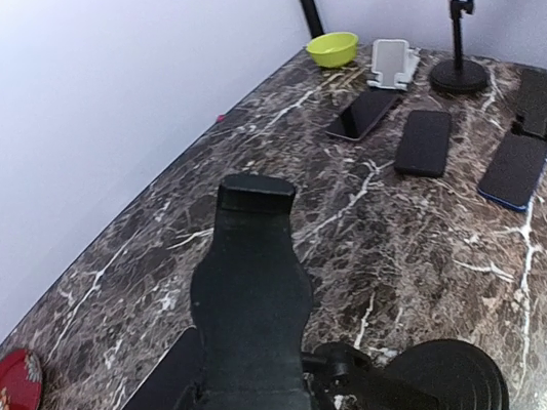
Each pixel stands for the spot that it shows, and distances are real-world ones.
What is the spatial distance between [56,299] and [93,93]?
1.192ft

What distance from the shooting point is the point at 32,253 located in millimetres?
519

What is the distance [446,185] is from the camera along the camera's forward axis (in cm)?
41.8

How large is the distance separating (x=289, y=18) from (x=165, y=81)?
401mm

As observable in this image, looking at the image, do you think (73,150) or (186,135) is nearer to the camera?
(73,150)

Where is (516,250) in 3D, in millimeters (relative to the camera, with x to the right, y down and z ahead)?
(270, 48, 325)

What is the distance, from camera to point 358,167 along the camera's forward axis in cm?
49.2

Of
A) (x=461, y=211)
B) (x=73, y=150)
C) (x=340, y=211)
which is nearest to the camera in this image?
(x=461, y=211)

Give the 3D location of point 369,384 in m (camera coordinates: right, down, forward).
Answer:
(0.045, 0.080, 0.140)

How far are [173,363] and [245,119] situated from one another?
1.572ft

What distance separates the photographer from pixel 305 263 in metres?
0.41

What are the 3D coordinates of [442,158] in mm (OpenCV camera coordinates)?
(231, -64, 441)

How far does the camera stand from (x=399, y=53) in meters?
0.57

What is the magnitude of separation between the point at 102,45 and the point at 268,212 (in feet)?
1.89

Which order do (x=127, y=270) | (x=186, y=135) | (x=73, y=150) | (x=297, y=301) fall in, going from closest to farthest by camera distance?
(x=297, y=301)
(x=127, y=270)
(x=73, y=150)
(x=186, y=135)

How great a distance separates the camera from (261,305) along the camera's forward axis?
0.09 meters

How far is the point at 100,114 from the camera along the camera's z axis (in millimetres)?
555

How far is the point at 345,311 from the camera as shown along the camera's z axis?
353 mm

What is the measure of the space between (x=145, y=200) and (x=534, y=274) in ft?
1.97

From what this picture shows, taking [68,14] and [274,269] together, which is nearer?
[274,269]

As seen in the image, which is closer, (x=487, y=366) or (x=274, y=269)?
(x=274, y=269)

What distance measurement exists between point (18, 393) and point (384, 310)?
527 millimetres

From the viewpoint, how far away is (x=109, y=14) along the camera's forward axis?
1.668 ft
